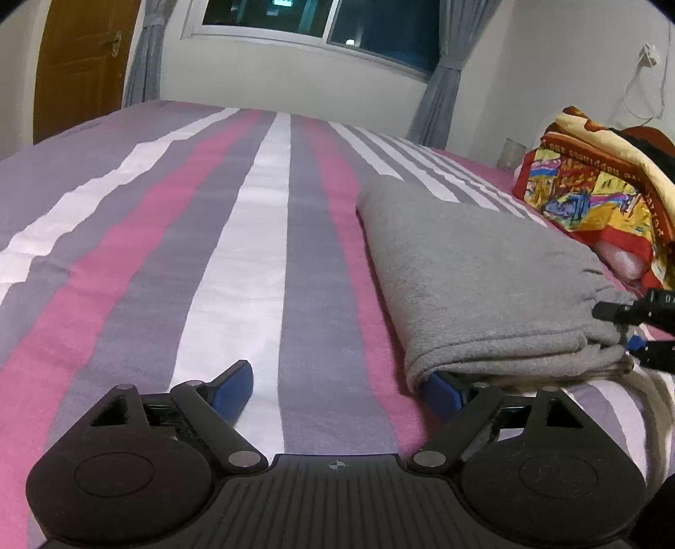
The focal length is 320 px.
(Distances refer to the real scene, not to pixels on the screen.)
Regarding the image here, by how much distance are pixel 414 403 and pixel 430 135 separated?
202.8 centimetres

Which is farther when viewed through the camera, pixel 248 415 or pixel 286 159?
pixel 286 159

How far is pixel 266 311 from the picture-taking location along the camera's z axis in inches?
6.85

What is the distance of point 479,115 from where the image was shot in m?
1.834

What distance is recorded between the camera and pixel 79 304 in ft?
0.452

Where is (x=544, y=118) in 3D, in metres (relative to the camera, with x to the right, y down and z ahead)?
(1.148, -0.978, 1.309)

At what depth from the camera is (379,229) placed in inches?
9.01

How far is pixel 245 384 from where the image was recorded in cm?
12.2

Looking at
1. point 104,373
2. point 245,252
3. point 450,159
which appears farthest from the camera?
point 450,159

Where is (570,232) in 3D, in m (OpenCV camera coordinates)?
(0.613, -0.159, 0.670)

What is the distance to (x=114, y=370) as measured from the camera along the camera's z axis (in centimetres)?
11.7

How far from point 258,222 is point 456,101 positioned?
6.927ft

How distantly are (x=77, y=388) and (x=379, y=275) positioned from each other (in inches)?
7.38

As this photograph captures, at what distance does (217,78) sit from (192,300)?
1.845 m

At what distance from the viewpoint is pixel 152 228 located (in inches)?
8.49

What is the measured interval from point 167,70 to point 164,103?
2.708 ft

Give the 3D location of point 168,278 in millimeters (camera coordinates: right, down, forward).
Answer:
(-106, -8, 174)

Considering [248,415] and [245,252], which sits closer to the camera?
[248,415]

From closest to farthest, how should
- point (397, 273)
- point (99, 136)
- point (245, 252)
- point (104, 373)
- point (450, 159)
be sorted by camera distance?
point (104, 373)
point (397, 273)
point (245, 252)
point (99, 136)
point (450, 159)

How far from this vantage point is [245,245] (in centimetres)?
22.7

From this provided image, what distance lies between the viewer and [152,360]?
0.129 meters

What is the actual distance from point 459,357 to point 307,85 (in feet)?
6.251
